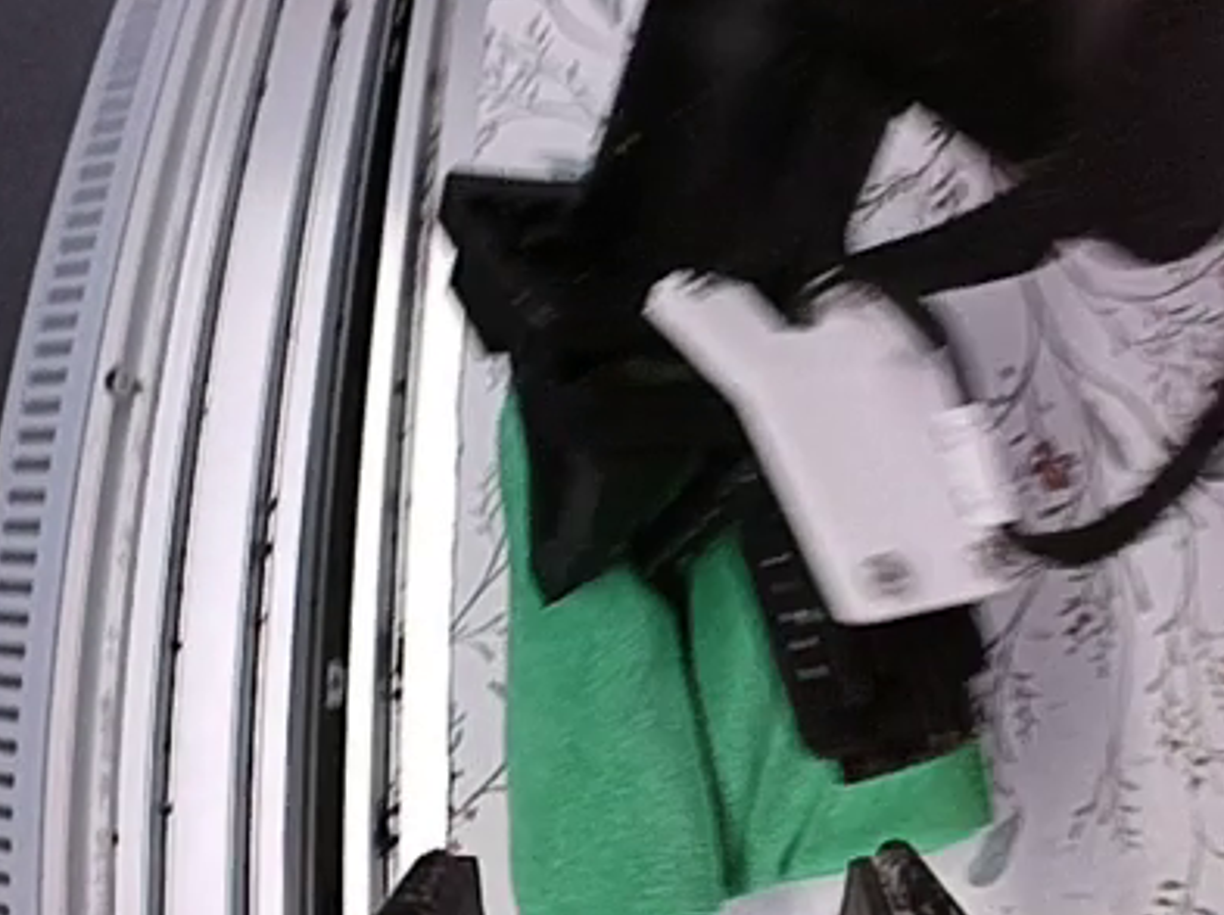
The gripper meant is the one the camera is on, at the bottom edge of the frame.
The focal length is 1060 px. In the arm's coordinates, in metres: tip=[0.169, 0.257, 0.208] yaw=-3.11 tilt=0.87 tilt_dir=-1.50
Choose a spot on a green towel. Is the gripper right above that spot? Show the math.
Green towel: at (668, 795)
Where the gripper would land: (694, 842)
Error right in the image ≈ -0.006 m
Error up in the image ≈ 0.012 m
Image right, in the arm's axes = (cos(yaw), sin(yaw)) = (cos(-3.11), sin(-3.11)) = (-1.000, -0.032)
Image up, in the arm's axes = (-sin(yaw), cos(yaw)) = (0.032, -1.000)
Move = error right * image right + error up * image up = -0.006 * (-1.000, -0.032) + 0.012 * (0.032, -1.000) = (0.006, -0.012) m
Target = tip + move = (0.169, 0.257) + (0.006, -0.012) = (0.175, 0.245) m
Distance to move = sqrt(0.006^2 + (-0.012)^2) = 0.013 m
Lined up (within 0.02 m)? 0.013 < 0.02, so yes
